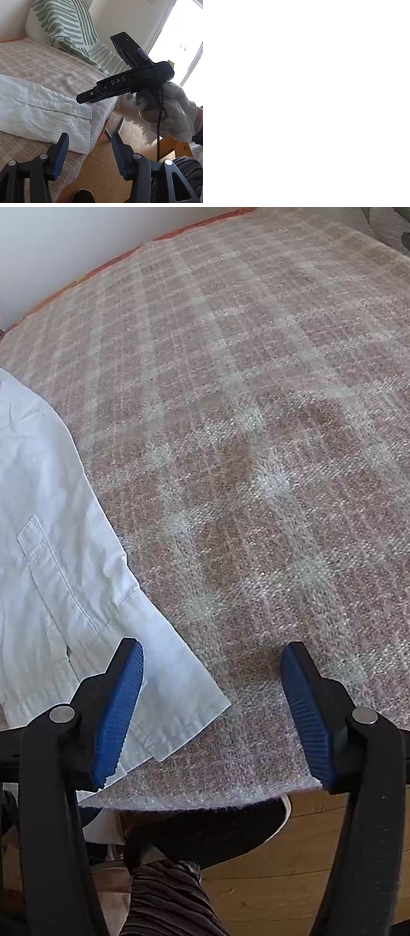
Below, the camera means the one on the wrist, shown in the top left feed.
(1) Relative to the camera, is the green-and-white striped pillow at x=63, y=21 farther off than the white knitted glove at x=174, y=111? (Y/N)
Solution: Y.
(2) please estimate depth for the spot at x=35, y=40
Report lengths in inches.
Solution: Roughly 17.3 inches.
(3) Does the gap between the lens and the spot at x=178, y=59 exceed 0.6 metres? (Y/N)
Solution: Y.
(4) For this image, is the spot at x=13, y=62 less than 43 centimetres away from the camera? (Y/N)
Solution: Y.
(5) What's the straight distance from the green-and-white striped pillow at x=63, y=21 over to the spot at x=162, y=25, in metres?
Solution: Roughly 1.490 metres.
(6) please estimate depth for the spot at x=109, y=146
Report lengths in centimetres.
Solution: Roughly 64.1 centimetres.
